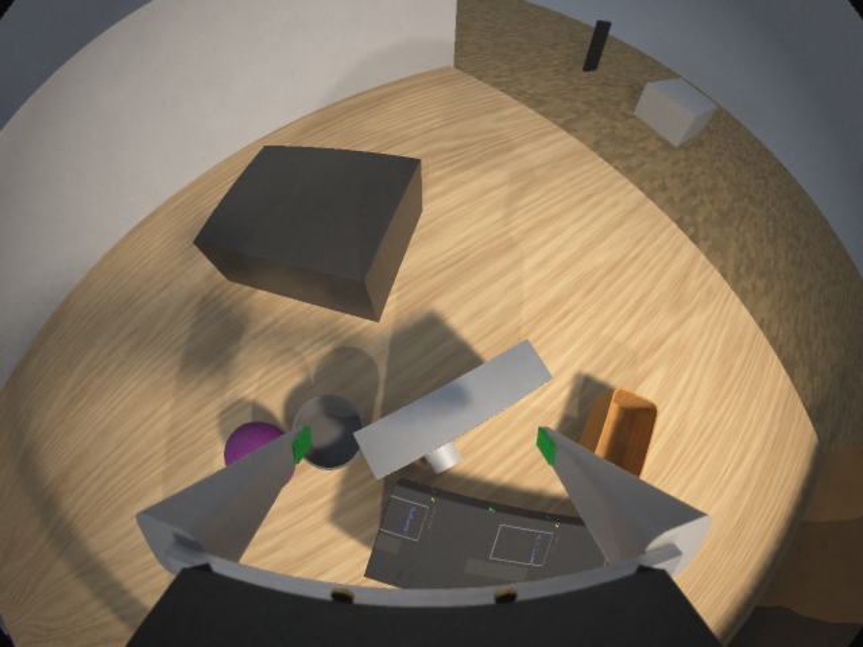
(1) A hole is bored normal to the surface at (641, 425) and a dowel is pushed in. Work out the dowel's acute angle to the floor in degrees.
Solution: 0
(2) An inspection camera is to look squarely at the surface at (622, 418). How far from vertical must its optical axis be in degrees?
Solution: 0
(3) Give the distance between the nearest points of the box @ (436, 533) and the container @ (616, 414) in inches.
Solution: 1.5
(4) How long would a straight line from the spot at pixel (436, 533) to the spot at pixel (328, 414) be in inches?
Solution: 5.8
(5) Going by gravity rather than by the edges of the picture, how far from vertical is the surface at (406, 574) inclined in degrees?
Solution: 90
